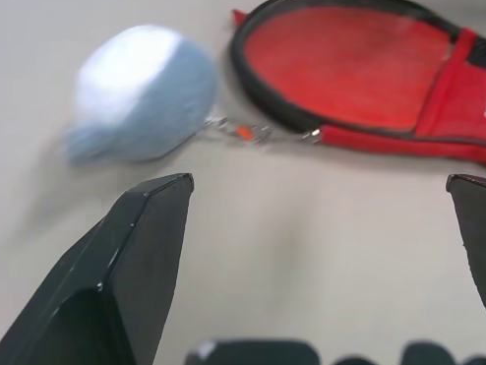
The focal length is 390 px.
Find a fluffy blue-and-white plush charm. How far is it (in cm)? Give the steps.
Location: (147, 87)
Edge pixels: (75, 96), (217, 89)
Apparent size = √((217 - 75)² + (96 - 89)²) = 142 px
Real size ≈ 7.2 cm
Depth = focal length · real size / apparent size = 390 · 7.2 / 142 = 19.8 cm
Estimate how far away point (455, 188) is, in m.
0.104
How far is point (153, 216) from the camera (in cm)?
7.7
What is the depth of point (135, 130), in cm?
18.9
